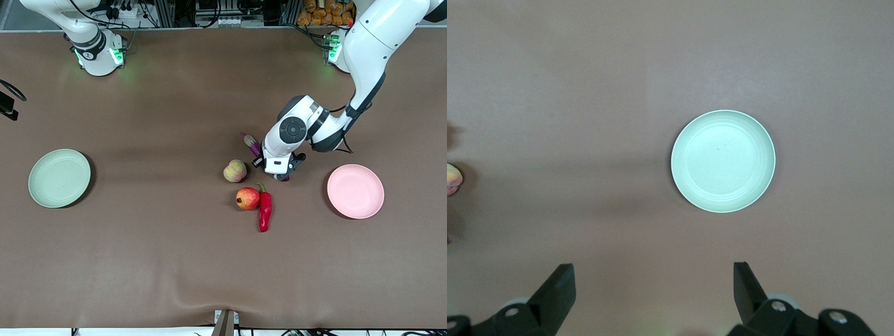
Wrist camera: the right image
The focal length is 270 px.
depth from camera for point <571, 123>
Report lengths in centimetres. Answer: It's about 59.8 centimetres away.
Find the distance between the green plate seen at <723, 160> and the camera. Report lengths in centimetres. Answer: That's 59.5 centimetres.
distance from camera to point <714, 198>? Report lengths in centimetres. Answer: It's roughly 60.5 centimetres from the lens.
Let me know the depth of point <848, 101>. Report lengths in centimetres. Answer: About 56.8 centimetres.
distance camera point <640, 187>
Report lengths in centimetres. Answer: Around 61.8 centimetres.
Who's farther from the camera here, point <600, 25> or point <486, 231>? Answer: Point <486, 231>, by depth.
